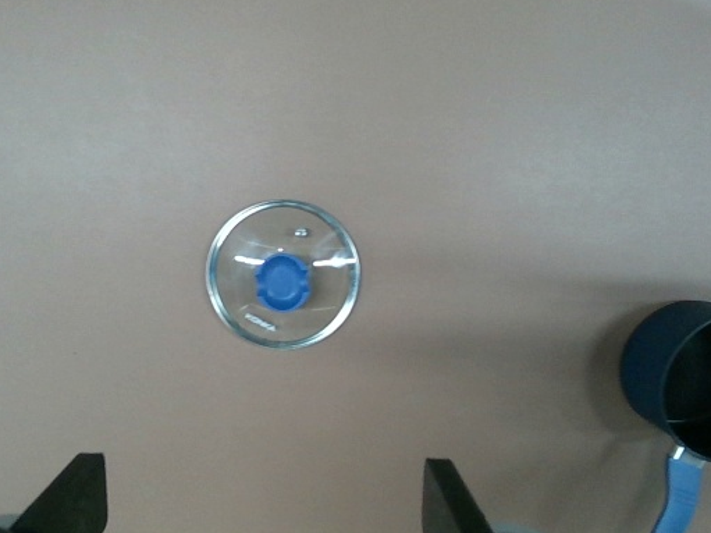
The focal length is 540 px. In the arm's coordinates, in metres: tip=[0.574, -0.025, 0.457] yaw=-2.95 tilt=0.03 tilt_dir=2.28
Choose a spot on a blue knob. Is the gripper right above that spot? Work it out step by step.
Blue knob: at (284, 276)
Where the gripper would land: (283, 299)
Offset right in the picture ~ 0.001 m
Offset up in the picture ~ 0.025 m
Picture right, in the arm's axes = (cos(yaw), sin(yaw)) = (cos(-2.95), sin(-2.95)) = (-0.982, -0.190)
Picture up, in the arm's axes = (-sin(yaw), cos(yaw)) = (0.190, -0.982)
Move = offset right * picture right + offset up * picture up = 0.001 * (-0.982, -0.190) + 0.025 * (0.190, -0.982) = (0.004, -0.025) m
Goal = tip + move = (0.574, -0.025) + (0.004, -0.025) = (0.578, -0.050) m
Length of the move = sqrt(0.004**2 + (-0.025)**2) = 0.025 m
Lined up (within 0.02 m)? 0.025 >= 0.02, so no
